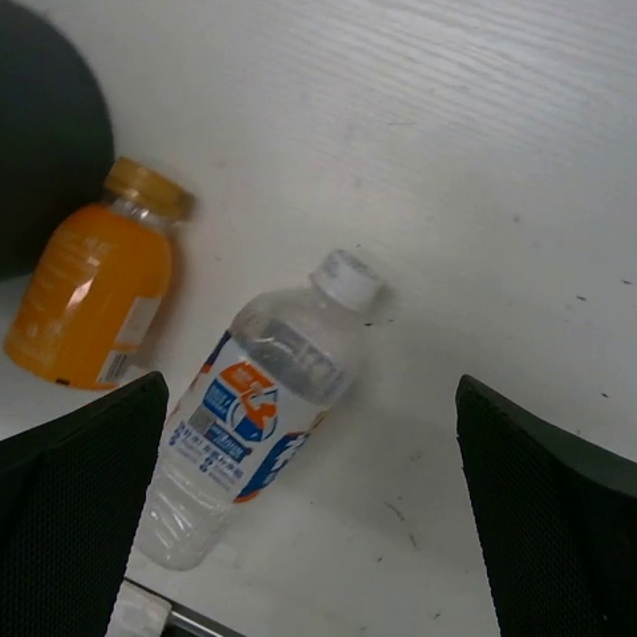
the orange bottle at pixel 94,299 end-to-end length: 117 millimetres
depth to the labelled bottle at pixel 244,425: 248 millimetres
